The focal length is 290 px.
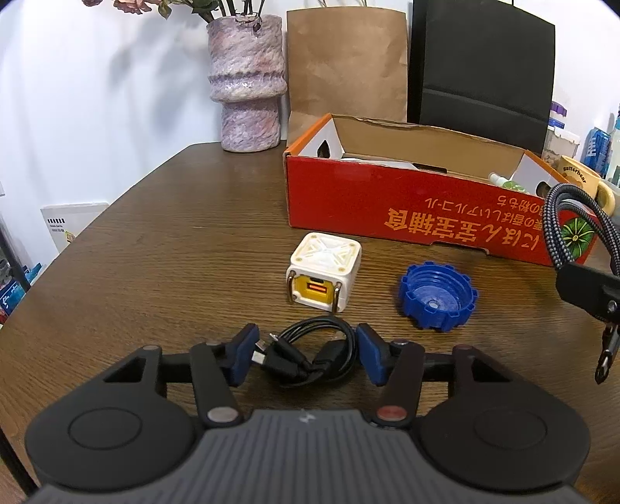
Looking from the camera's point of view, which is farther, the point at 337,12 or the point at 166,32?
the point at 166,32

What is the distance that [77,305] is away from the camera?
0.611ft

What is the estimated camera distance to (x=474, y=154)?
0.377m

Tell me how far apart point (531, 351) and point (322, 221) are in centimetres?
20.4

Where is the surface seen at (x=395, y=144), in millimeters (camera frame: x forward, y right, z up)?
(406, 134, 176)

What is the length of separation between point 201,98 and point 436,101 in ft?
1.500

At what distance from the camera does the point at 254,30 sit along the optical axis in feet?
1.075

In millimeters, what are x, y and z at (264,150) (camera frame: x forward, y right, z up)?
(473, -77, 189)

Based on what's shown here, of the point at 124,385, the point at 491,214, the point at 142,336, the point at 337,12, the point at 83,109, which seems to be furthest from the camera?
the point at 83,109

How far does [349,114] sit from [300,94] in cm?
9.6

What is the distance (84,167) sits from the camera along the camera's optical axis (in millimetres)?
627

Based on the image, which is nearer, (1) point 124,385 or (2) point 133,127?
(1) point 124,385

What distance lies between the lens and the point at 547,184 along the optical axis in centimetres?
28.3

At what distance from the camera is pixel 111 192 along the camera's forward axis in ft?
2.213

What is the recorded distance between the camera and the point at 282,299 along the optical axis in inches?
7.85

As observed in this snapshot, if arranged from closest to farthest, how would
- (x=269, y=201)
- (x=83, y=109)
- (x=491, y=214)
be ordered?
(x=491, y=214) → (x=269, y=201) → (x=83, y=109)

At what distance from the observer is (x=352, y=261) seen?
180mm

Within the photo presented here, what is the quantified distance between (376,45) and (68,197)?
97.1 cm

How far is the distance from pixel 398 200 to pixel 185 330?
190 mm

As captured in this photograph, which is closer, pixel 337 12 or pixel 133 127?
pixel 337 12

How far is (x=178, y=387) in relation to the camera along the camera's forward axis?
5.52 inches

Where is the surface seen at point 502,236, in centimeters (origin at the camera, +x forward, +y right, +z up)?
(22.0, 17.6, 2.0)
